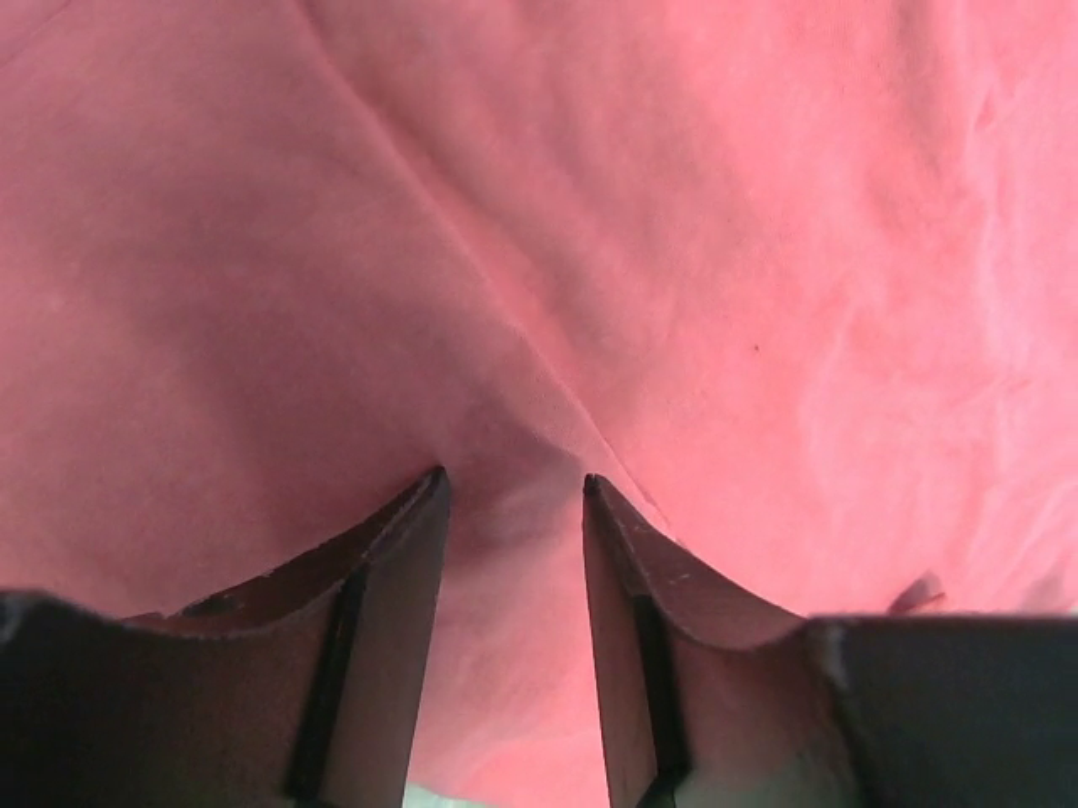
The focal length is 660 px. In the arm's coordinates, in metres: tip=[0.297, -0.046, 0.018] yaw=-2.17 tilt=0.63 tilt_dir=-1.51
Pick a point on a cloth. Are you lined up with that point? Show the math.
Cloth: pixel (735, 260)
Where the gripper would land if it went straight down: (491, 465)
Error right in the picture: about 0.068 m
Error up in the picture: about 0.040 m
Picture right, in the arm's axes = (cos(yaw), sin(yaw)) = (cos(-2.17), sin(-2.17)) = (-0.564, -0.826)
Picture up, in the arm's axes = (-sin(yaw), cos(yaw)) = (0.826, -0.564)
Move = error right * picture right + error up * picture up = 0.068 * (-0.564, -0.826) + 0.040 * (0.826, -0.564) = (-0.005, -0.079) m
Target = tip + move = (0.297, -0.046) + (-0.005, -0.079) = (0.292, -0.125) m
Length of the move = sqrt((-0.005)^2 + (-0.079)^2) = 0.079 m
Lined up (within 0.02 m)? 0.079 >= 0.02, so no
